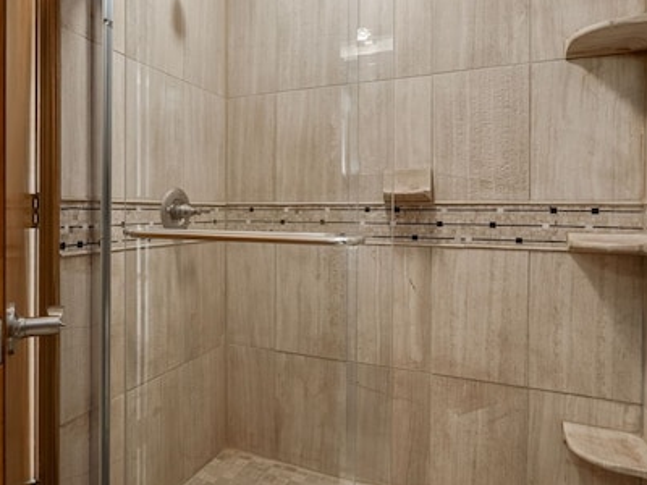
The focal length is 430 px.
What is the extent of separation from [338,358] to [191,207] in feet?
2.10

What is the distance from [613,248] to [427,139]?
69 centimetres

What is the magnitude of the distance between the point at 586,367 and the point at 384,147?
104 centimetres

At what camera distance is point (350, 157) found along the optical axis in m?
1.24

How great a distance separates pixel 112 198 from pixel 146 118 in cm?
28

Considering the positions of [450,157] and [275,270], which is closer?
[275,270]

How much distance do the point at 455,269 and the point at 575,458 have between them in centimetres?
73

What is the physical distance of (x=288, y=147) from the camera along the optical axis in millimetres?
1246

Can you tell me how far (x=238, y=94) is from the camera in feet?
4.11

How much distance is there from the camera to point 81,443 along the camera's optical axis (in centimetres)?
131

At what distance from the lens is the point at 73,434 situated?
1.28m

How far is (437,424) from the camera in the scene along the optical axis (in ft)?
5.85

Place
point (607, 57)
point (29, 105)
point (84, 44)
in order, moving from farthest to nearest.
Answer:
1. point (607, 57)
2. point (84, 44)
3. point (29, 105)

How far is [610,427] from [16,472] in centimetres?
178

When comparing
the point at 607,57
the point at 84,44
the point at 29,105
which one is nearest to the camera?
the point at 29,105

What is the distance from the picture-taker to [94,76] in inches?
50.2

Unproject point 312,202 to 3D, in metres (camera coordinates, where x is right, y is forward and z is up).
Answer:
(-0.04, 1.24, 0.12)

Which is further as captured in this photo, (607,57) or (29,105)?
(607,57)

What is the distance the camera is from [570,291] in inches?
64.3

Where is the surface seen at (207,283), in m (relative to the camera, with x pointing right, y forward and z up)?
(-0.37, 1.31, -0.13)

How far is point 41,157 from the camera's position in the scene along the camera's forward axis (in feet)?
3.63

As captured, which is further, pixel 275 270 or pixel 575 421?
pixel 575 421

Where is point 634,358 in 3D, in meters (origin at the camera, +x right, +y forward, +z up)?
(1.01, 1.61, -0.37)
